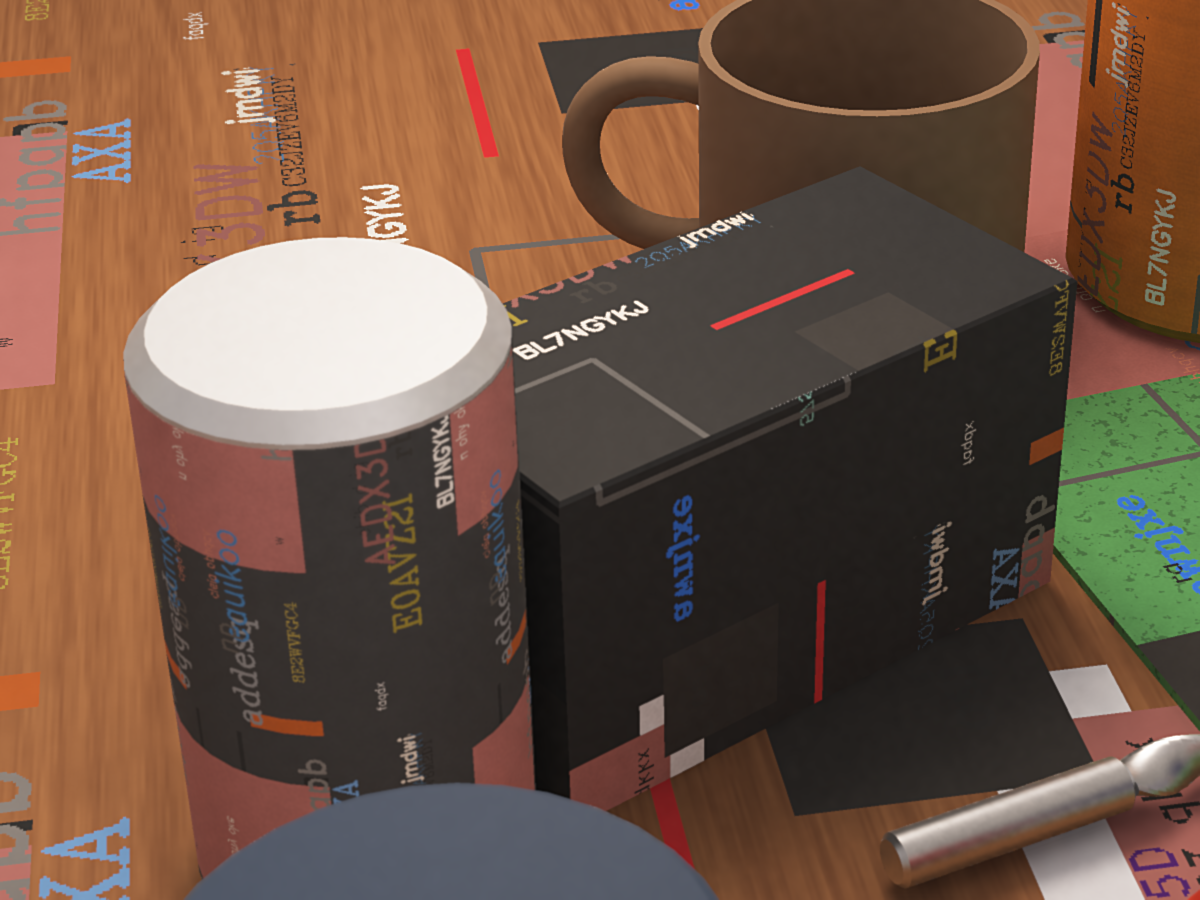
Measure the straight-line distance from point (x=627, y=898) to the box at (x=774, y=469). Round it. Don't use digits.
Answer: nineteen centimetres
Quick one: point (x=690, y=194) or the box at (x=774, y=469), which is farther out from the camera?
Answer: point (x=690, y=194)
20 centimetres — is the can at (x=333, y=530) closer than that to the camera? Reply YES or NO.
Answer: NO
